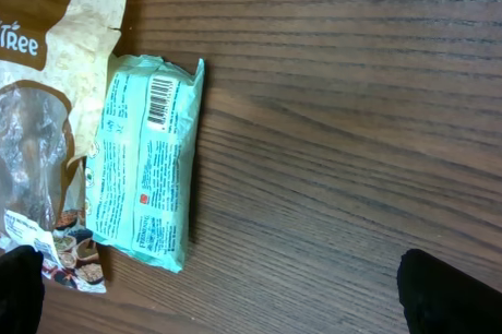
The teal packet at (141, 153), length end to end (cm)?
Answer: 12.2
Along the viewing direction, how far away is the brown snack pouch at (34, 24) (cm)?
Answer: 20.9
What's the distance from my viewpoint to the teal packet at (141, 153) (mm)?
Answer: 201
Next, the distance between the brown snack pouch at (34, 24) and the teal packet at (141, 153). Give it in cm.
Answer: 10.2
